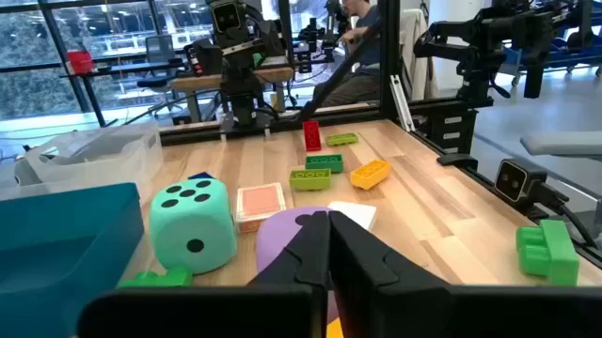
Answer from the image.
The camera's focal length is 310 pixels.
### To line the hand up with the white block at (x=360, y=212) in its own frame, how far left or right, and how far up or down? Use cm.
The gripper should go 6.0 cm right and 11.9 cm down.

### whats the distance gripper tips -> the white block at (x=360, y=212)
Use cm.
Estimated at 27.2 cm.

